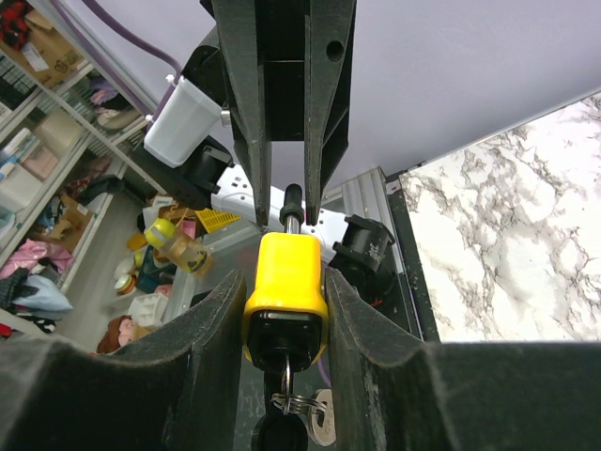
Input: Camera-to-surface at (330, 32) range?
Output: It's roughly 17.2 cm from the lens.
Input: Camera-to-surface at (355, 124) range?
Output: It's roughly 73.5 cm from the lens.
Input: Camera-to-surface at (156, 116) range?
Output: It's roughly 45.8 cm from the lens.
